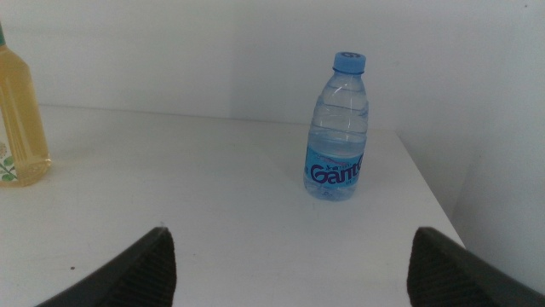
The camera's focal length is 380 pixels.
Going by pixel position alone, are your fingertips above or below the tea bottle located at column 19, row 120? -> below
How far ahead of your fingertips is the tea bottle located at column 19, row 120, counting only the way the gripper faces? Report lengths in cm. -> ~27.8 centimetres
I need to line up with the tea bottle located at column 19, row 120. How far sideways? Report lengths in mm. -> 266 millimetres to the left
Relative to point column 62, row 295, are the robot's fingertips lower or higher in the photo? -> higher
